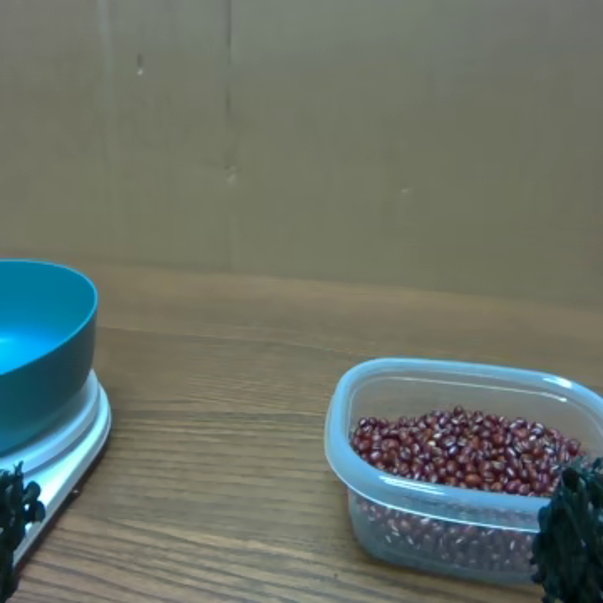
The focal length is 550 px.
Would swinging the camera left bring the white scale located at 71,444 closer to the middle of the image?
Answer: Yes
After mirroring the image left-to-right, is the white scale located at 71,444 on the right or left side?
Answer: Right
